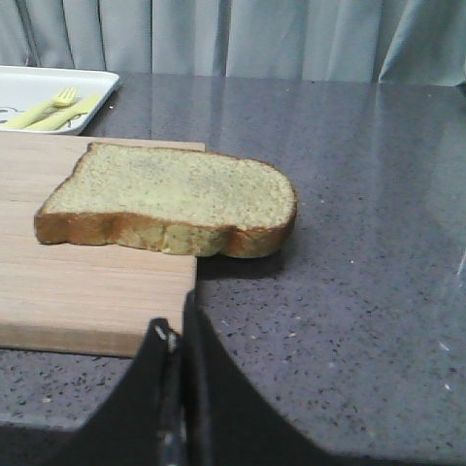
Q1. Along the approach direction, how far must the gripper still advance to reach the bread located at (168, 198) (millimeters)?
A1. 168

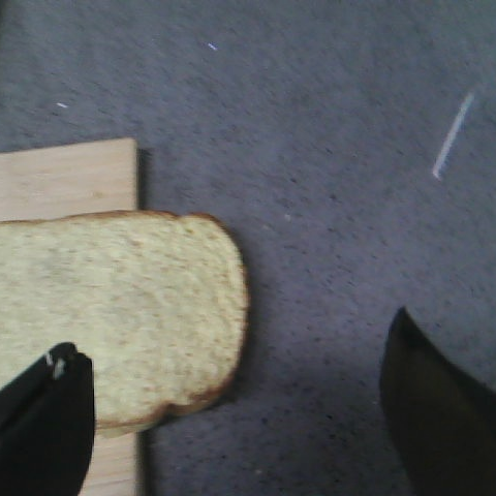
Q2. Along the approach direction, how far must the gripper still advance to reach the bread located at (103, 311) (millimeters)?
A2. 125

